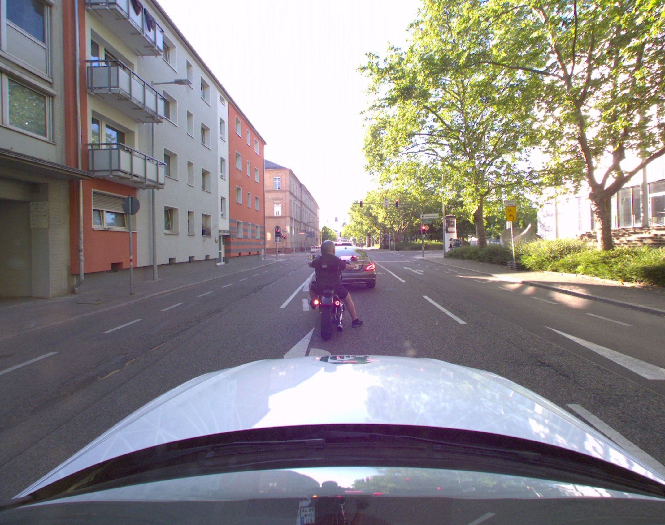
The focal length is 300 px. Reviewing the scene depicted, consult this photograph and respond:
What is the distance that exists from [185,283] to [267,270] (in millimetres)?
6772

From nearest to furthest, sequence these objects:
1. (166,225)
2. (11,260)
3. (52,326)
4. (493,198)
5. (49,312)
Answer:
(52,326) → (49,312) → (11,260) → (166,225) → (493,198)

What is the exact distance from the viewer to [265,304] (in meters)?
7.98

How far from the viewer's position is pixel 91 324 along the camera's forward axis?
6.64 m

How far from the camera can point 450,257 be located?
25172mm

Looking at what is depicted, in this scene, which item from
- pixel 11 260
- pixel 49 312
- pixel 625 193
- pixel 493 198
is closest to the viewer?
pixel 49 312

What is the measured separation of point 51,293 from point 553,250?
18.5m

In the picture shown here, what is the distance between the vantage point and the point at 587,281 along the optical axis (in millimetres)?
9980

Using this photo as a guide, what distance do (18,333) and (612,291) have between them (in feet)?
46.4

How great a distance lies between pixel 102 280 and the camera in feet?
36.4

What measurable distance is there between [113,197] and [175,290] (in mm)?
4387

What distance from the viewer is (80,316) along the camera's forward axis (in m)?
7.42

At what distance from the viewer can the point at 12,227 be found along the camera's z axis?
9299mm

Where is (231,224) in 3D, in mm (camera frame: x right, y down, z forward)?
(-7544, -2849, 22670)

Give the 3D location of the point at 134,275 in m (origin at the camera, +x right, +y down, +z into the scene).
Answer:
(-8.15, 0.49, 12.69)

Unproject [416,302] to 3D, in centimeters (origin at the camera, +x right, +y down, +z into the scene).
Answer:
(216, 99, 768)

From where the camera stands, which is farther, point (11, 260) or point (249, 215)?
point (249, 215)

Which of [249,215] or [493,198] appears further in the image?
[249,215]

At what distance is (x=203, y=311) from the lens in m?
7.56

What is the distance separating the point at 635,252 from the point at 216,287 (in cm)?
1489

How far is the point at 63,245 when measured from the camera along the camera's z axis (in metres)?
9.50

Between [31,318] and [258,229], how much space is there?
2336 centimetres

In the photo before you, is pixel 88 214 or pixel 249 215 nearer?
pixel 88 214
